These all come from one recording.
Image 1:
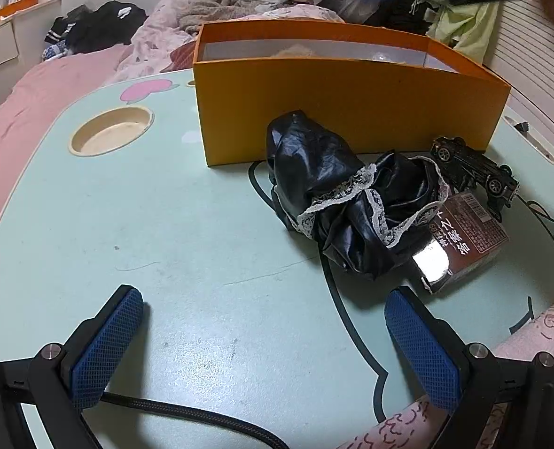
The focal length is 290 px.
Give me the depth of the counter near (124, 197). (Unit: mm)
154 mm

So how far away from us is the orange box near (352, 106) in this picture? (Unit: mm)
155 mm

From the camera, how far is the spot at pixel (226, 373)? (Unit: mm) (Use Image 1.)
99 mm

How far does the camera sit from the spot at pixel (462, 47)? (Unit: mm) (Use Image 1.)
714 mm

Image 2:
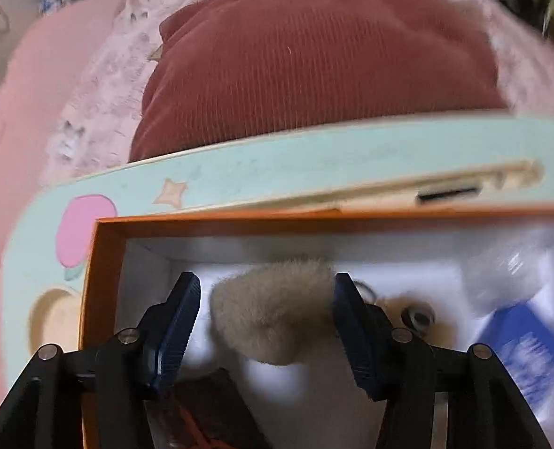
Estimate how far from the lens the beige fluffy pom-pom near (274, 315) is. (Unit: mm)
110 mm

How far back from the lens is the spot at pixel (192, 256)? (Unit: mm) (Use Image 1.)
132 mm

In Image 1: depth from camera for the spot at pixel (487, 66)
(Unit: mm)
762 mm

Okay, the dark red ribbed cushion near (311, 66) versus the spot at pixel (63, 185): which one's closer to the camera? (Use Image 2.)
the dark red ribbed cushion near (311, 66)

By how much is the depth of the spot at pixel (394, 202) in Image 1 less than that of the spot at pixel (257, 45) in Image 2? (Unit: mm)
42 mm

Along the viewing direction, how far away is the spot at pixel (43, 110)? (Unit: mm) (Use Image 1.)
511 mm

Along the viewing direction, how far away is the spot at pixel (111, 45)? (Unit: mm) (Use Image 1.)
860 mm

